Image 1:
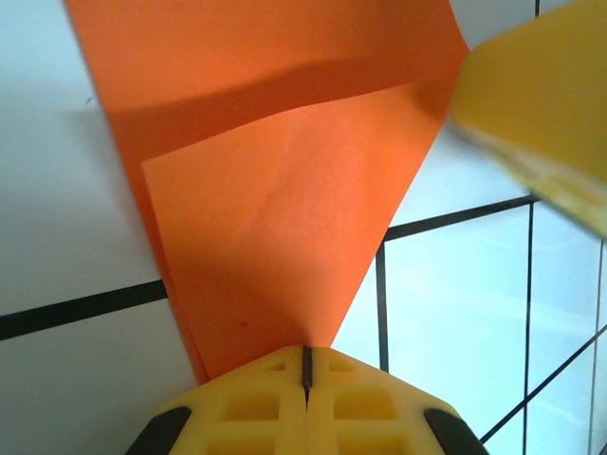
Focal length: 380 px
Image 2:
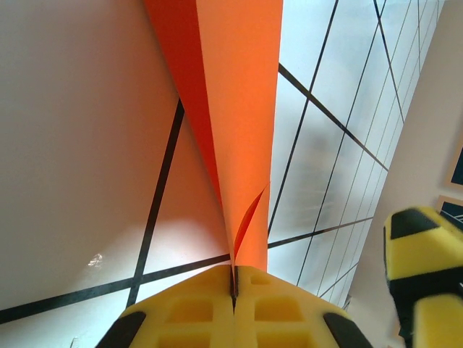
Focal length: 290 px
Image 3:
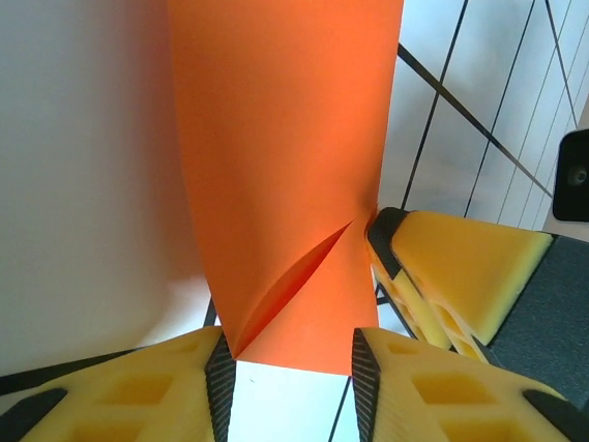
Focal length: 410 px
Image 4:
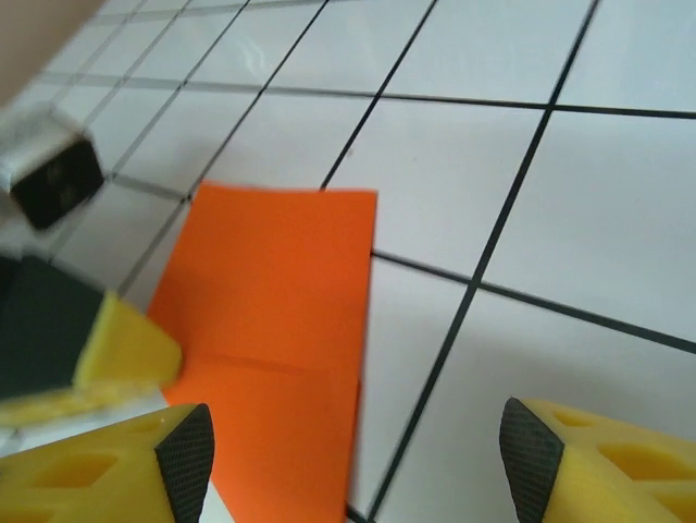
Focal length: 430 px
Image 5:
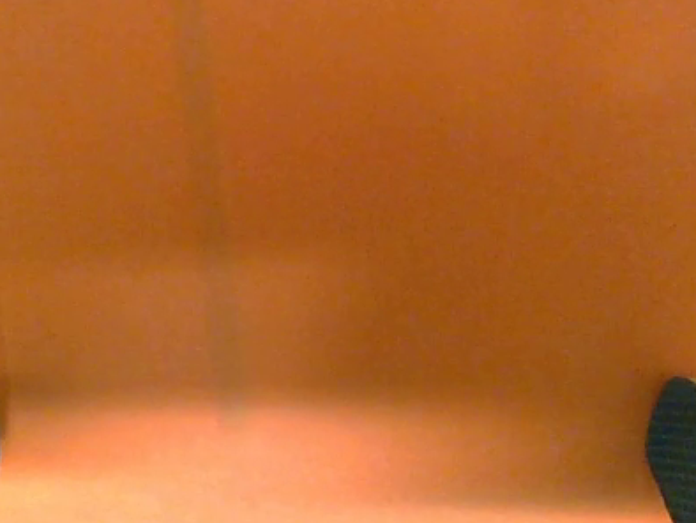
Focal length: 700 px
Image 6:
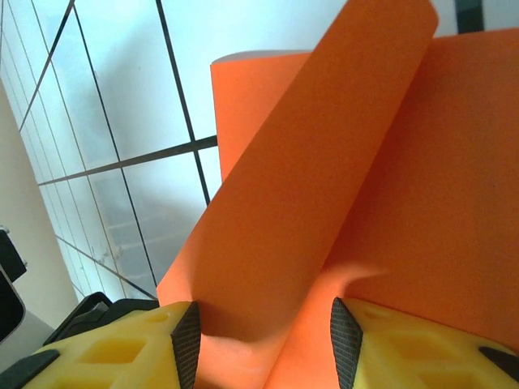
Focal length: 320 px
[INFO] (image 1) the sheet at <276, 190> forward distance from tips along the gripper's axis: 0.7cm
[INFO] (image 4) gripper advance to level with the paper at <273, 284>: 12.4cm
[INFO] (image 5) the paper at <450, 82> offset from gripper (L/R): Right: 1.5cm
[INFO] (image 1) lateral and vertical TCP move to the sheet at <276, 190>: Left: 0.7cm and up: 4.4cm
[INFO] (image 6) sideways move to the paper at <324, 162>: Right: 1.2cm
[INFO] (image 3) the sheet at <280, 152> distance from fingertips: 4.7cm
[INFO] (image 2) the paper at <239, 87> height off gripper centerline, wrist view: Up: 5.4cm
